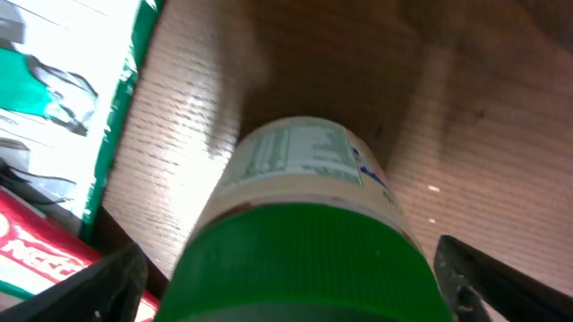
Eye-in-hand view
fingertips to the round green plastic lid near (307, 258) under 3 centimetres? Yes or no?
no
